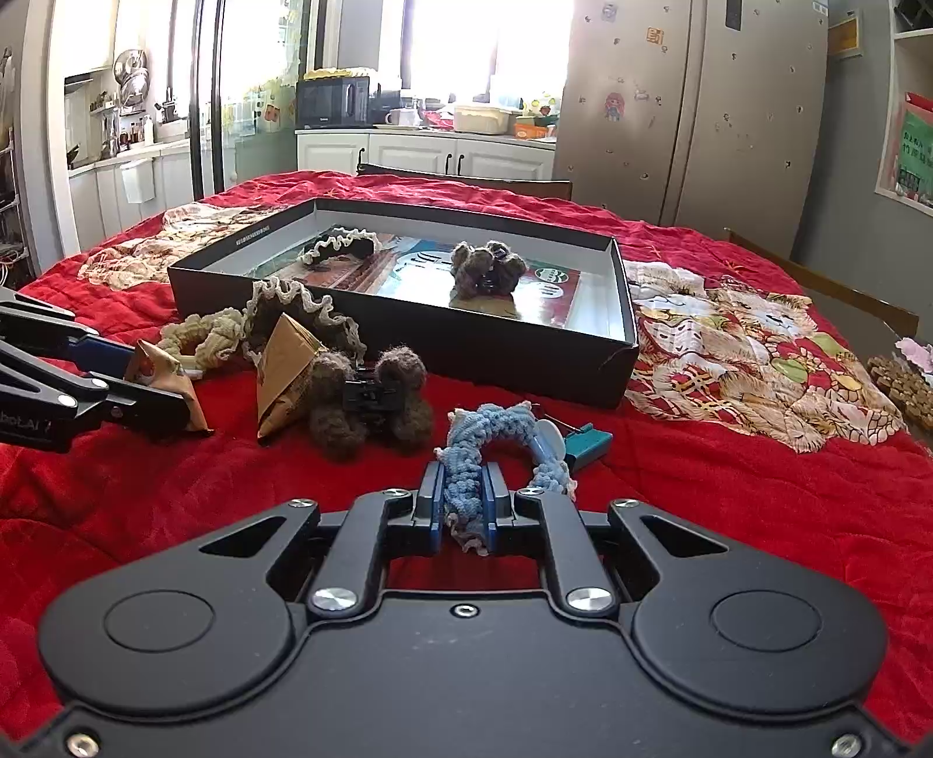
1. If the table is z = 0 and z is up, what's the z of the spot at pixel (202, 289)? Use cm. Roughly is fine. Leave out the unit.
2
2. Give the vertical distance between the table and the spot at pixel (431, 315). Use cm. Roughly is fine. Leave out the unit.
3
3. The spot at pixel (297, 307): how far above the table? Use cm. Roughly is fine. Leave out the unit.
3
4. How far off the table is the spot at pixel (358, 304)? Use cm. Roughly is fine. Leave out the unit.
3
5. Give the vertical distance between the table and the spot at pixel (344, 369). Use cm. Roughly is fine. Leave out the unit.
3
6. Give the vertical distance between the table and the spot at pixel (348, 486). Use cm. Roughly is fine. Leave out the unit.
0
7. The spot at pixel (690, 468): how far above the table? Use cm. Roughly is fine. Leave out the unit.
0
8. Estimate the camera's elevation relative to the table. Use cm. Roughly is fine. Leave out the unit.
14
